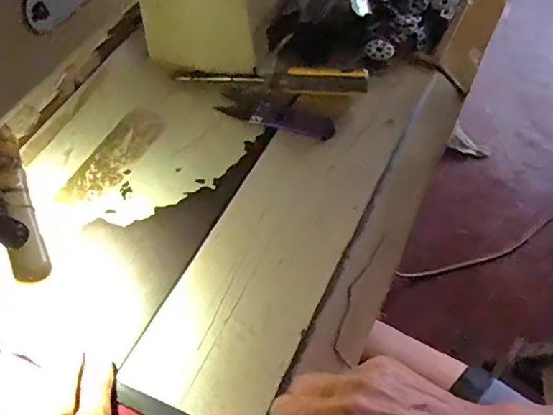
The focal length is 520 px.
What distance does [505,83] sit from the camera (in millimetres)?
1299

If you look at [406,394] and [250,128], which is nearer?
[406,394]

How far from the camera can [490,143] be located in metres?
1.347

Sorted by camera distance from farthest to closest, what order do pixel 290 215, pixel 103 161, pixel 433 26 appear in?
pixel 433 26
pixel 103 161
pixel 290 215

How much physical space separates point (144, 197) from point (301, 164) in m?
0.121

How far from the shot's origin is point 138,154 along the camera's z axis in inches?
16.03

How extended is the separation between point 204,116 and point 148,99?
53 millimetres

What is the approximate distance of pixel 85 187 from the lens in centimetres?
39.5

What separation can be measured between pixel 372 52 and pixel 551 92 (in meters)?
1.133

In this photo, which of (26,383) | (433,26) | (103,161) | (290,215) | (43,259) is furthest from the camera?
(433,26)

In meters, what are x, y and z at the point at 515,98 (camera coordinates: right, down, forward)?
(0.619, -0.282, 1.336)

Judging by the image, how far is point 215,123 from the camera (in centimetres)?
43.2

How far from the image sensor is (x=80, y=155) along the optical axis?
1.354 feet

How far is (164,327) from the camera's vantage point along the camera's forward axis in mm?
328

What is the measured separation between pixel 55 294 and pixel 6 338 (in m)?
0.039

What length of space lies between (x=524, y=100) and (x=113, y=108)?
3.992ft

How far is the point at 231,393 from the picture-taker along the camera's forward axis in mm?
307

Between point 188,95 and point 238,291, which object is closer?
point 238,291

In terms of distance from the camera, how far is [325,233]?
1.207 feet

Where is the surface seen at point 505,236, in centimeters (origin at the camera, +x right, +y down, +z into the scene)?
(56.6, 7.2, 127.1)

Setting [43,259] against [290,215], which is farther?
[290,215]

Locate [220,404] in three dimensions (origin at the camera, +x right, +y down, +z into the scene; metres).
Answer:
(-0.033, 0.116, 0.303)
